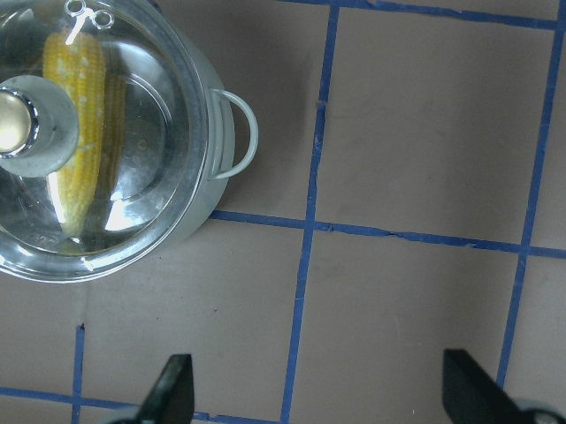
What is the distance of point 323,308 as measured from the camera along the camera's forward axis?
462 millimetres

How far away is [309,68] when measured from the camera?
43.6cm

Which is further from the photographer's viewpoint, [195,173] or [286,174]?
[286,174]

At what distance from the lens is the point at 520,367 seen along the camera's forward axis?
462mm

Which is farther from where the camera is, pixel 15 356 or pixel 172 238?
pixel 15 356

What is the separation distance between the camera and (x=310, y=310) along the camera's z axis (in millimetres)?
462

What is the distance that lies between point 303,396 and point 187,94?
353mm

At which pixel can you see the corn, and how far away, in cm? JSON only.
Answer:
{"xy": [86, 150], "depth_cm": 36.7}

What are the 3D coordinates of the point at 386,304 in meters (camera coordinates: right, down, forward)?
(0.114, 0.103, 0.459)

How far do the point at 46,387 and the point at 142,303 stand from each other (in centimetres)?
15.8

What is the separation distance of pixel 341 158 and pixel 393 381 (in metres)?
0.259

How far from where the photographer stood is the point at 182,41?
31.0 cm

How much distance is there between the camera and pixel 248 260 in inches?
18.06

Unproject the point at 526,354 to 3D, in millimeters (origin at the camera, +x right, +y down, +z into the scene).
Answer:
(272, 160, 460)

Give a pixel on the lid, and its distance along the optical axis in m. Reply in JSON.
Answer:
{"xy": [141, 168], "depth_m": 0.411}

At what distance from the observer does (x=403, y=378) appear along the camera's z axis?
1.532ft

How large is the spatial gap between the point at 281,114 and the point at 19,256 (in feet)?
0.910

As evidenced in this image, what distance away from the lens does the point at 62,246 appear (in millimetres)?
354

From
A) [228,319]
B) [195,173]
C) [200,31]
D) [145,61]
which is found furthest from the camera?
[228,319]
